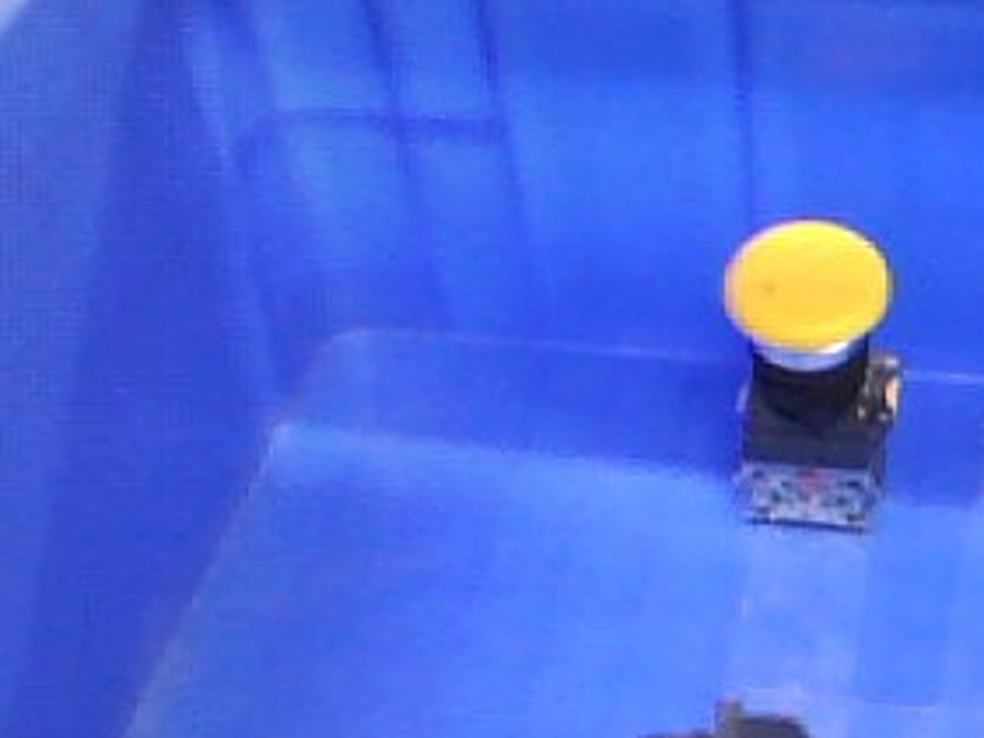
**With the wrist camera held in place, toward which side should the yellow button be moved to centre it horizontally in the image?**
left

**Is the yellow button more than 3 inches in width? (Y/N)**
N

